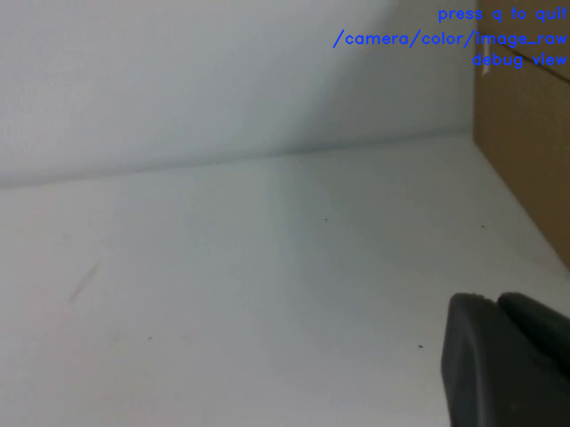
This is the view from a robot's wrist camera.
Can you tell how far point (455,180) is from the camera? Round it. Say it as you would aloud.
fifty-two centimetres
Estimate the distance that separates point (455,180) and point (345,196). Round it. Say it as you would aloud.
eleven centimetres
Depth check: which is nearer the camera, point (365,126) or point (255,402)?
point (255,402)
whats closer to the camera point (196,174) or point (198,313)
point (198,313)
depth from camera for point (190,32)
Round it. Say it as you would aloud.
fifty-five centimetres
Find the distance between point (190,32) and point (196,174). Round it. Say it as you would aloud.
sixteen centimetres
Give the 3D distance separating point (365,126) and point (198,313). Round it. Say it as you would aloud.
thirty-two centimetres
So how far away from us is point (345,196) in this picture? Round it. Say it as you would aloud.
fifty-two centimetres
